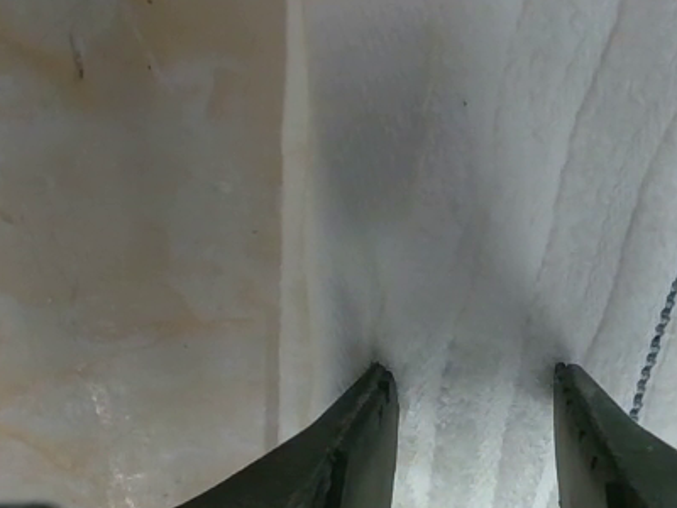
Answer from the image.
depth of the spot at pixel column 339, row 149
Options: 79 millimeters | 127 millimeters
127 millimeters
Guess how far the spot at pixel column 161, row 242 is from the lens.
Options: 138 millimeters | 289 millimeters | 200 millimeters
138 millimeters
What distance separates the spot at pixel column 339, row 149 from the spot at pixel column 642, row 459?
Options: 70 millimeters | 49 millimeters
70 millimeters
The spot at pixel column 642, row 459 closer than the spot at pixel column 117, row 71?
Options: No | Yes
Yes
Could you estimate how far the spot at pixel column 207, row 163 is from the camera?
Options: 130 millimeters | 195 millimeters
130 millimeters
